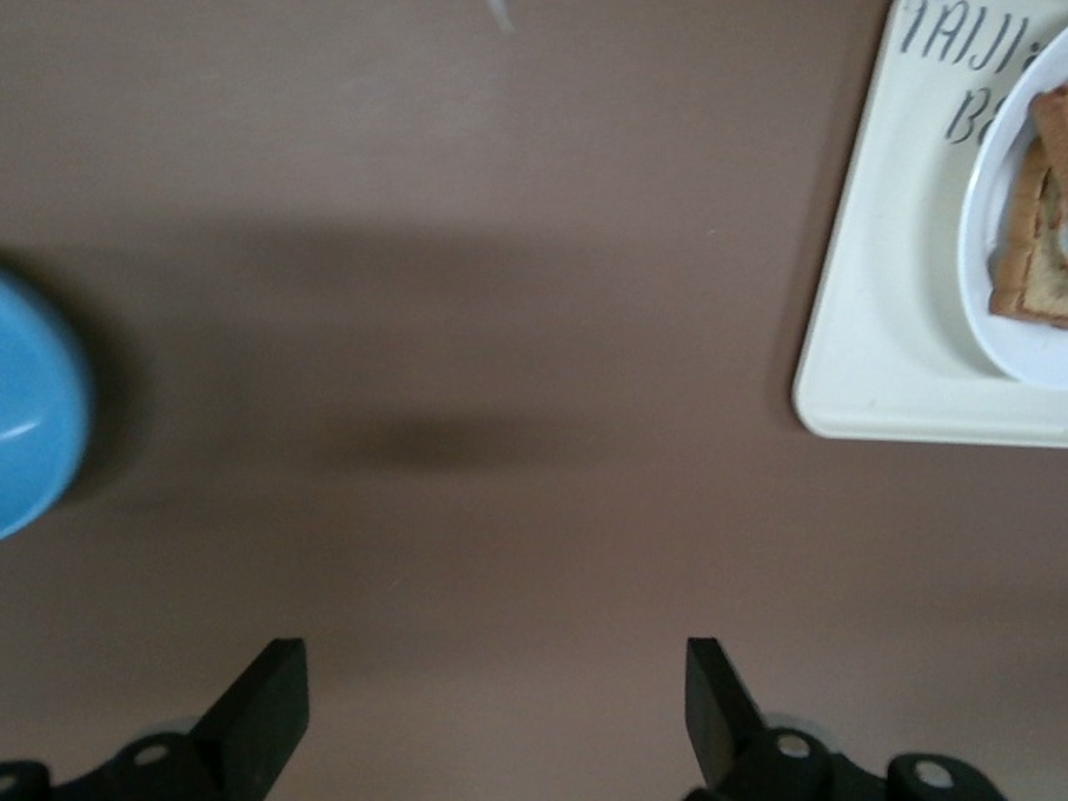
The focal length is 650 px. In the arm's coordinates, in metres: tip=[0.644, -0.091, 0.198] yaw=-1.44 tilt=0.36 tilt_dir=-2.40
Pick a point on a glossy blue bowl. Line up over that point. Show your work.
Glossy blue bowl: at (45, 384)
Spot straight below the gripper: (439, 389)
Error right in the image ≈ -0.177 m
Error up in the image ≈ 0.025 m
Image right, in the arm's axes = (cos(yaw), sin(yaw)) = (cos(-1.44), sin(-1.44)) = (0.130, -0.991)
Image up, in the arm's axes = (-sin(yaw), cos(yaw)) = (0.991, 0.130)
Move = error right × image right + error up × image up = -0.177 × (0.130, -0.991) + 0.025 × (0.991, 0.130) = (0.002, 0.179) m
New position = tip + move = (0.644, -0.091) + (0.002, 0.179) = (0.646, 0.088) m
Length of the move = √(0.002² + 0.179²) = 0.179 m
Already lined up (within 0.02 m)? 0.179 ≥ 0.02, so no
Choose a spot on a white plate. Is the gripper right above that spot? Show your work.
White plate: at (1028, 351)
Spot straight below the gripper: (439, 389)
Error right in the image ≈ 0.383 m
Error up in the image ≈ -0.010 m, ignoring height (the point only appears above the landing spot because of the viewpoint)
Image right, in the arm's axes = (cos(yaw), sin(yaw)) = (cos(-1.44), sin(-1.44)) = (0.130, -0.991)
Image up, in the arm's axes = (-sin(yaw), cos(yaw)) = (0.991, 0.130)
Move = error right × image right + error up × image up = 0.383 × (0.130, -0.991) + (-0.010) × (0.991, 0.130) = (0.040, -0.381) m
New position = tip + move = (0.644, -0.091) + (0.040, -0.381) = (0.684, -0.472) m
Length of the move = √(0.040² + (-0.381)²) = 0.383 m
Lined up (within 0.02 m)? 0.383 ≥ 0.02, so no
